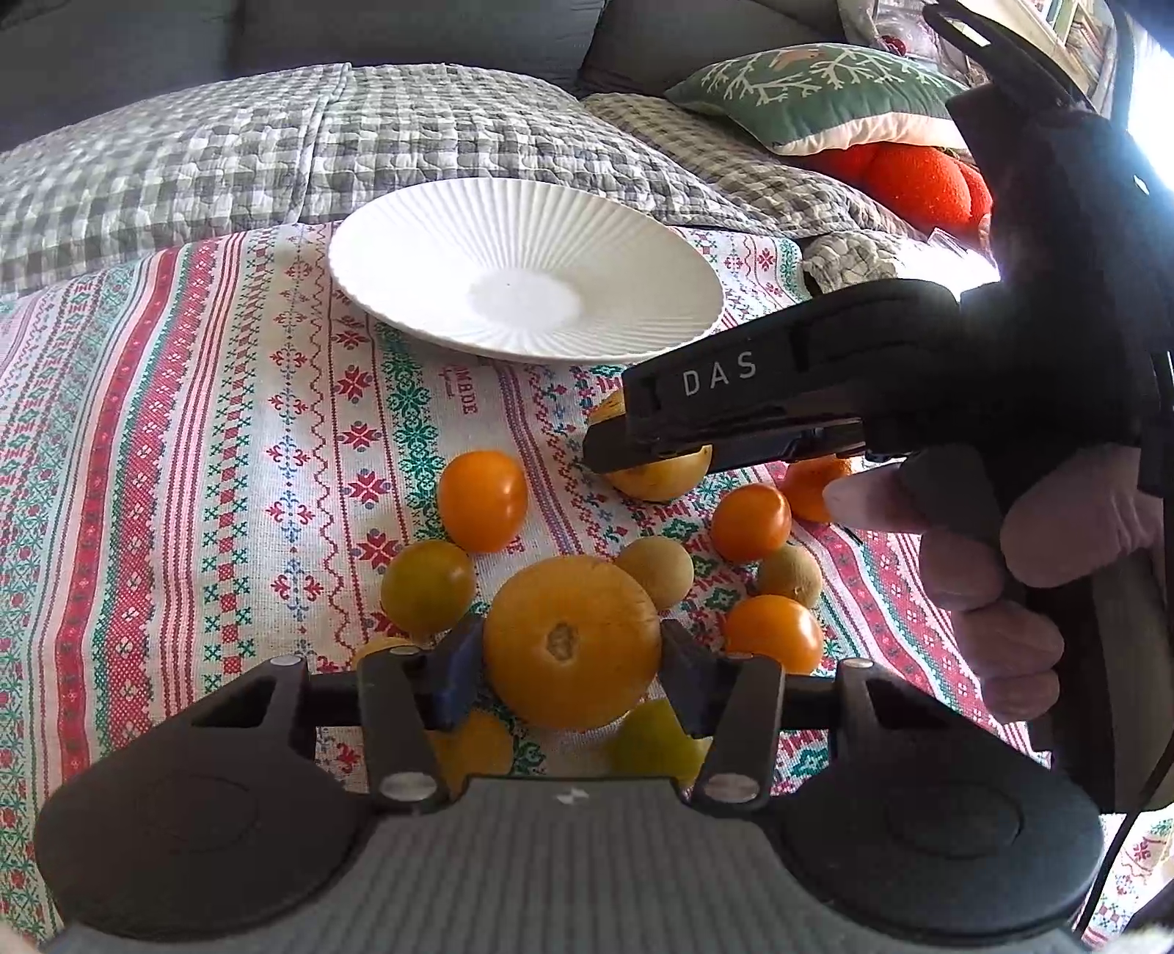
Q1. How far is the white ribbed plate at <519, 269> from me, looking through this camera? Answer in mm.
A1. 312 mm.

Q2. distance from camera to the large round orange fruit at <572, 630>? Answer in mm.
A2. 131 mm.

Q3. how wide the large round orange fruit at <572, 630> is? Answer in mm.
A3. 45 mm.

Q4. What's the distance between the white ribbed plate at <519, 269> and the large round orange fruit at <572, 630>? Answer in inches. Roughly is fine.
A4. 10 in.

